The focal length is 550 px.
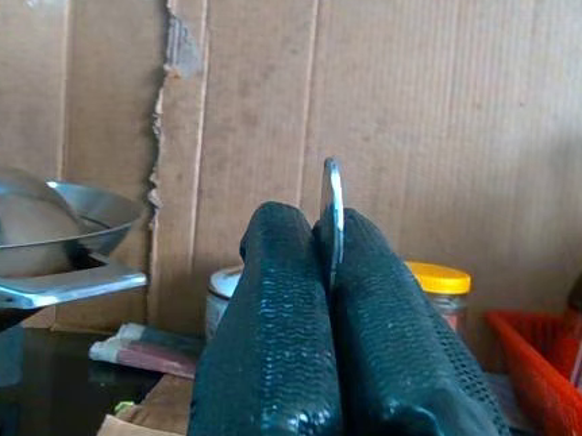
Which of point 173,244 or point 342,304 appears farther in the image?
point 173,244

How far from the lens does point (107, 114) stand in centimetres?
59.6

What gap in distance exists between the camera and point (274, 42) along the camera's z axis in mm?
564

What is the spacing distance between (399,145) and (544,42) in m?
0.170

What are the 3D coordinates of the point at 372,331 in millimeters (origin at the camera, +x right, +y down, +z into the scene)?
(9, 13, 66)

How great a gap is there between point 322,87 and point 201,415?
53.1 cm

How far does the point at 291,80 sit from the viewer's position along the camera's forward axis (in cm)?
56.6

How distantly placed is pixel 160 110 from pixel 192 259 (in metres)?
0.166

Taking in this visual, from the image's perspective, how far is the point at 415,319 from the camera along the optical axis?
0.220ft

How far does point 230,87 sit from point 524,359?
0.372 m

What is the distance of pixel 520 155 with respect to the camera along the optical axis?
55.1cm

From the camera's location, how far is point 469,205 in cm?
56.1

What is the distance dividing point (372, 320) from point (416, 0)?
1.781 ft

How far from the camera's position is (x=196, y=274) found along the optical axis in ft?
1.956

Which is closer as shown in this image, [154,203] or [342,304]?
[342,304]

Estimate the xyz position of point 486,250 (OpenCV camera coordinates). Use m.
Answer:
(0.195, 0.032, 0.564)

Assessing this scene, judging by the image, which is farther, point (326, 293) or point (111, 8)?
point (111, 8)

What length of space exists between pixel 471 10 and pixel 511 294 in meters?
0.285

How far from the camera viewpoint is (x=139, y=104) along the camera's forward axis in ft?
1.935

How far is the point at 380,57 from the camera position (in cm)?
55.5

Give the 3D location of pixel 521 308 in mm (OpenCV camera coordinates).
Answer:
(229, 89, 567)
